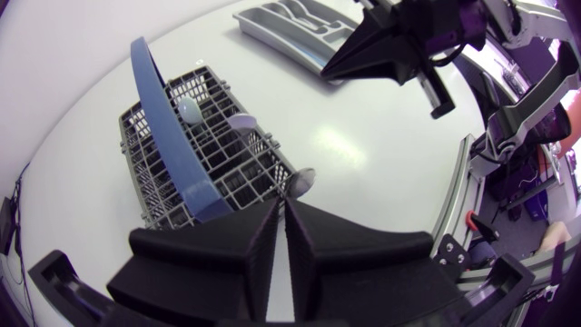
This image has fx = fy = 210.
Of pixel [141, 181] and pixel [320, 133], the more distant from the viewpoint is pixel [320, 133].
Measured from the camera, pixel [343, 39] is 49.8 cm away.
From pixel [309, 20] to pixel [352, 155] it is 45.7 cm.
Between pixel [388, 126] and pixel [351, 173], the one lying at greater depth is pixel [388, 126].
